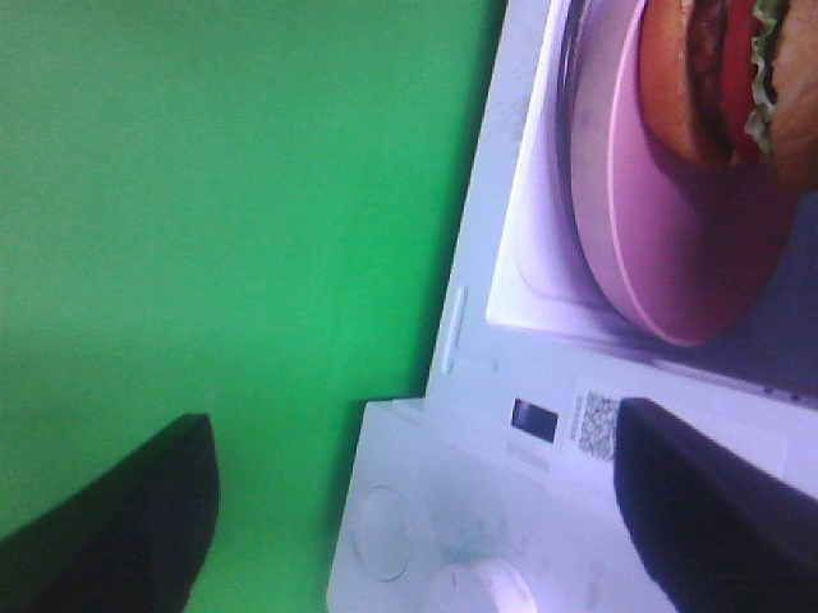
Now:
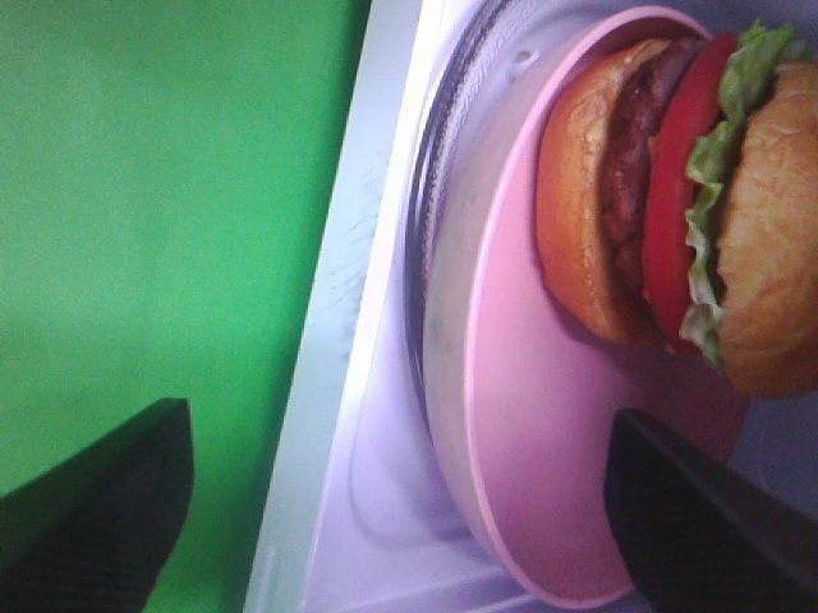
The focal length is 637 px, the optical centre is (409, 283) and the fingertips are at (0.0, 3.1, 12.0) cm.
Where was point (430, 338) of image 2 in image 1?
[580, 127]
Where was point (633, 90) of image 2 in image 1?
out of view
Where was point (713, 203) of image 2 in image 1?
[770, 32]
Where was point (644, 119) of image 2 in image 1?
out of view
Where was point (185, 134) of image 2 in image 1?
out of view
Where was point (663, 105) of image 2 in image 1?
out of view
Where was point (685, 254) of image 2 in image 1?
[751, 69]
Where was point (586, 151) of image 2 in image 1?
[680, 11]
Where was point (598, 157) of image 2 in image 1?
[689, 16]
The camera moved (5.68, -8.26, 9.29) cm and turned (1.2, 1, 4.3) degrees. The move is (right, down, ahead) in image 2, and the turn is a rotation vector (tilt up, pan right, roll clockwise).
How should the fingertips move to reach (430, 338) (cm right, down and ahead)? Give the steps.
Match in image 1: (580, 127)
Lens distortion: small
Without the rotation = (580, 127) rotated by (-1.2, -1, -4.3) degrees = (556, 130)
Shift in y = 130 - 338 = -208 px
Pixels from centre = 130 - 283 = -153 px
Depth = (focal length * move down - pixels from centre * move ahead) / shift = (637 * (-8.26) - (-153) * 9.29) / (-208) = (-5261.62 - (-1421.37)) / (-208) = -3840.25 / (-208) = 18.5 cm
Right of the camera = (x - centre x) * depth / focal length = (430 - 409) * 18.5 / 637 = 0.6 cm
Down from the camera = (y - centre y) * depth / focal length = (338 - 283) * 18.5 / 637 = 1.6 cm
Offset = (right, down, depth) - fingertips = (0.6, 1.6, 18.5) - (0.0, 3.1, 12.0) = (0.6, -1.5, 6.5) cm
Is that point where the fingertips would close? no
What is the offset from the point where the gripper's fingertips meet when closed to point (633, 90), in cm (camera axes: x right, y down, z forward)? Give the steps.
Match in image 1: out of view, so can't triangulate
Depth by eye: about 18.0 cm
Right of the camera = (x - centre x) * depth / focal length = (633 - 409) * 18.0 / 637 = 6.3 cm
Down from the camera = (y - centre y) * depth / focal length = (90 - 283) * 18.0 / 637 = -5.5 cm
Offset = (right, down, depth) - fingertips = (6.3, -5.5, 18.0) - (0.0, 3.1, 12.0) = (6.3, -8.6, 6.0) cm
Is that point where the fingertips would close? no
